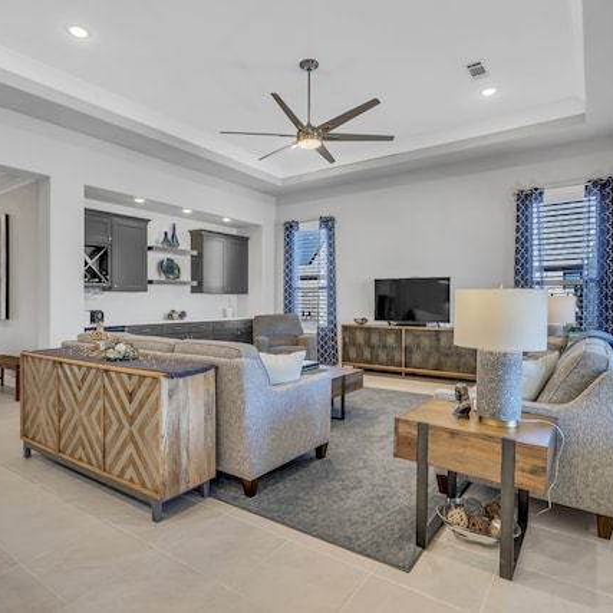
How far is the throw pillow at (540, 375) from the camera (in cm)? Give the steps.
Opposite edges: (536, 353), (535, 400)
True span ≈ 27.8 cm
Span in the image = √((536 - 535)² + (400 - 353)²) = 47 px
Focal length ≈ 440 px
Distance = focal length × true span / span in the image = 440 × 27.8 / 47 = 260.3 cm
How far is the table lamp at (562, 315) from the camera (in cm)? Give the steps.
Opposite edges: (562, 294), (562, 335)
True span ≈ 40.6 cm
Span in the image = 335 - 294 = 41 px
Distance = focal length × true span / span in the image = 440 × 40.6 / 41 = 435.7 cm
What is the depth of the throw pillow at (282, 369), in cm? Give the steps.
Opposite edges: (258, 355), (305, 355)
True span ≈ 31.7 cm
Span in the image = 305 - 258 = 47 px
Distance = focal length × true span / span in the image = 440 × 31.7 / 47 = 296.8 cm
